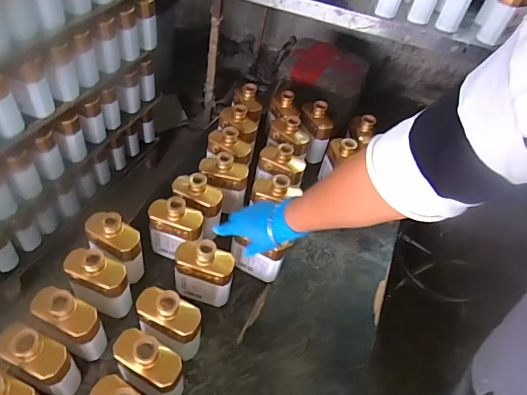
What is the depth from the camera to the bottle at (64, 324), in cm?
68.0
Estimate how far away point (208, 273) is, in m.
0.740
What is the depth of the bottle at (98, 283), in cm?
73.8
